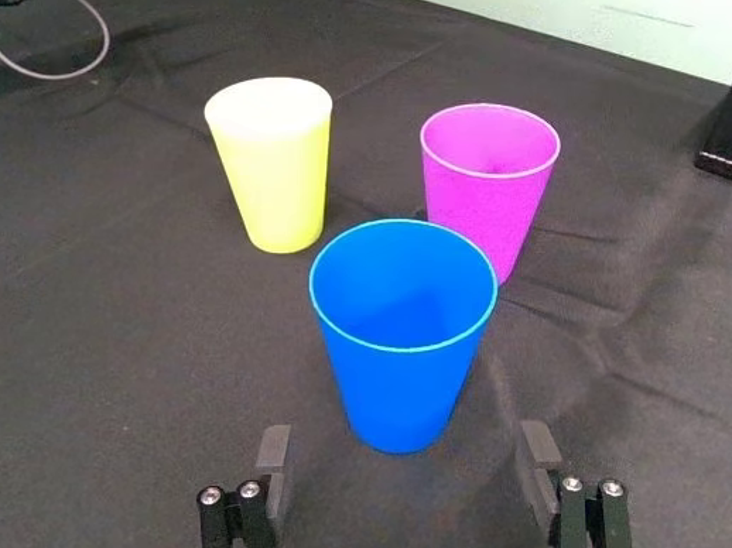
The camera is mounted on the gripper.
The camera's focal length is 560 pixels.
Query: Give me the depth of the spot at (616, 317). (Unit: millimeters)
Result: 285
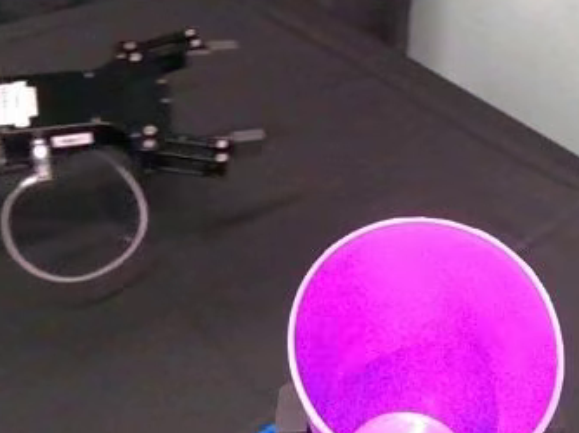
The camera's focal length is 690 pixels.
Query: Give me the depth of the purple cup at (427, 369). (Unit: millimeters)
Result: 192
